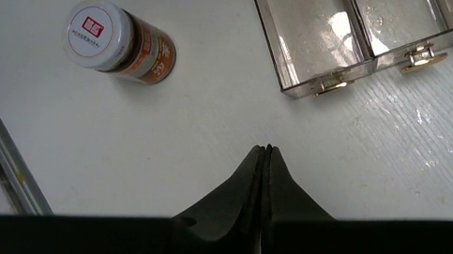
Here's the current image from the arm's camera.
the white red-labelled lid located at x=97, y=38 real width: 58 mm
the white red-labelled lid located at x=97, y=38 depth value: 309 mm
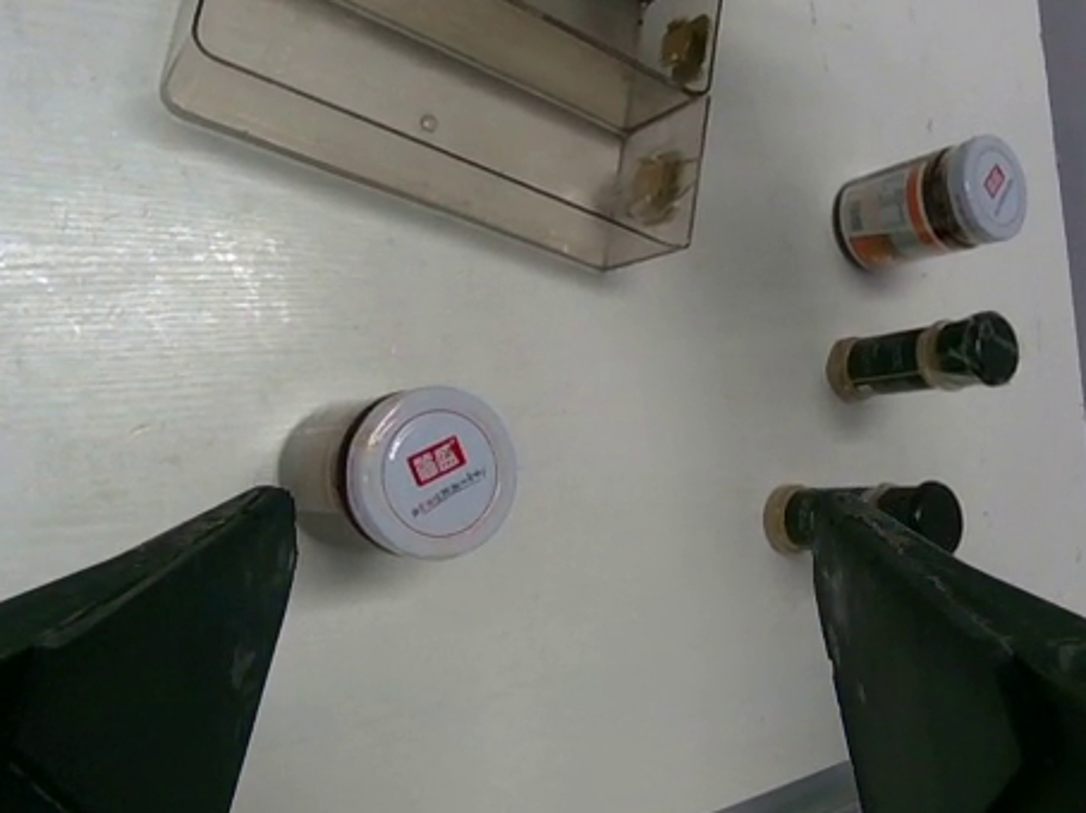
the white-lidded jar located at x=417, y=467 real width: 55 mm
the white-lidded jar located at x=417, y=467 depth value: 323 mm
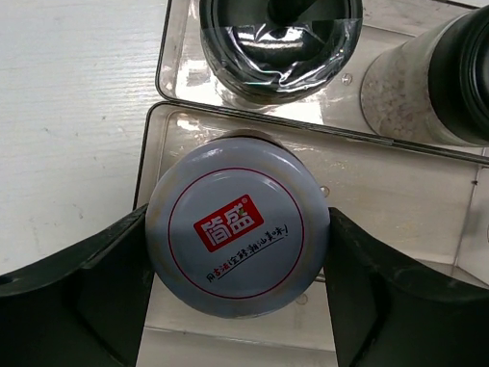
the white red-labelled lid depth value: 119 mm
